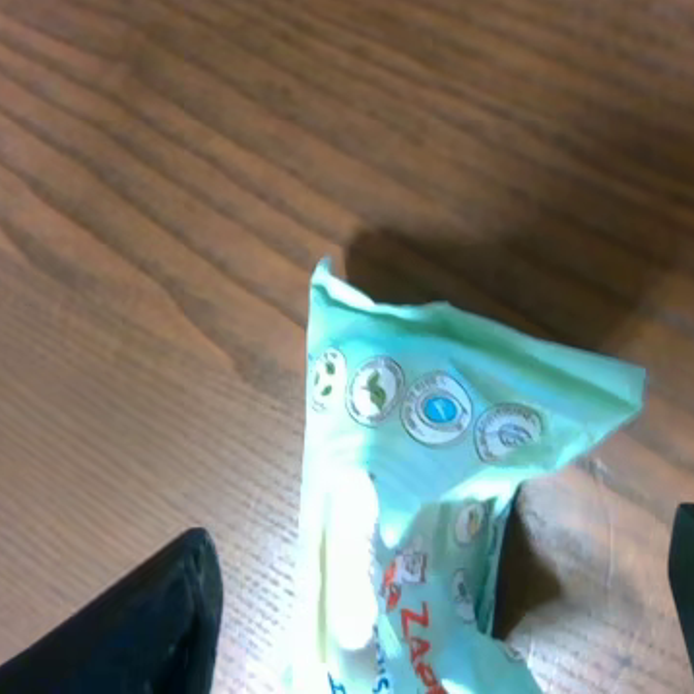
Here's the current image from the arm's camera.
[request] Please find the distance between the teal packet at x=460, y=406 and the gripper's fingertips. In millimeters, please. Digits only.
[reply] 35
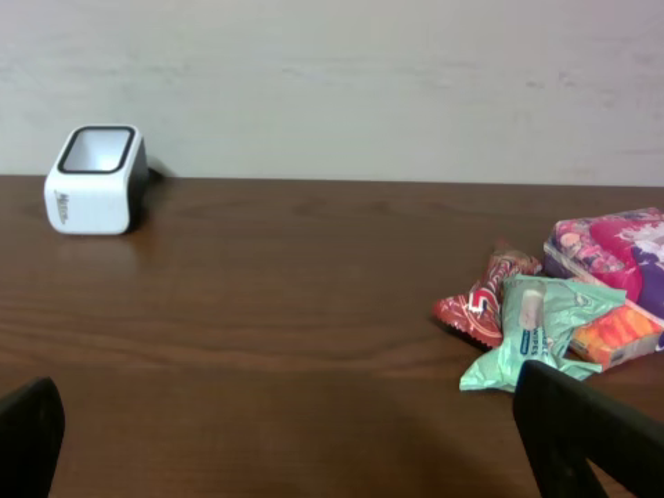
[request] Please find the distance between the red packet at x=468, y=310 and the gripper's fingertips. In millimeters, please. Digits only.
[reply] 266
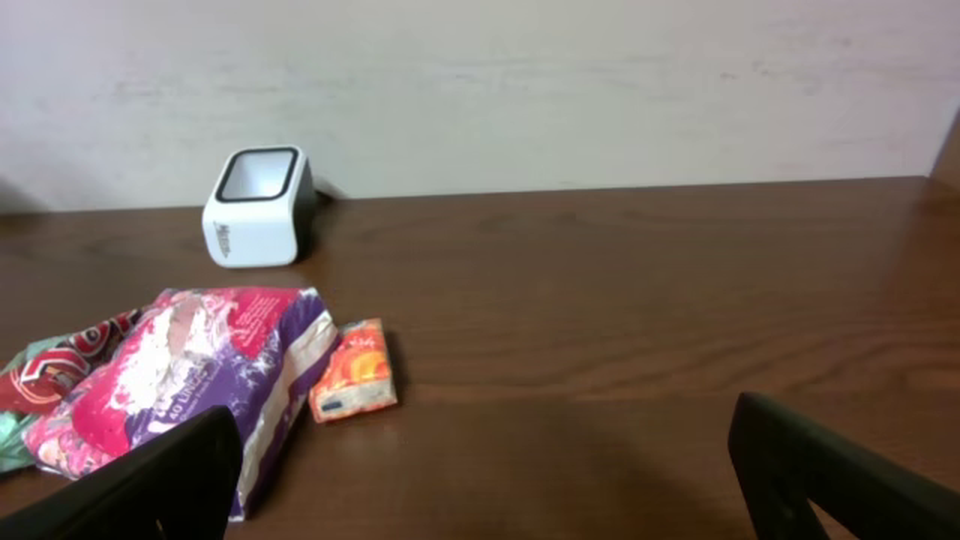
[request] Please find the distance between the orange Kleenex packet at x=354, y=390 and the gripper's fingertips. In millimeters, please. Digits only.
[reply] 217
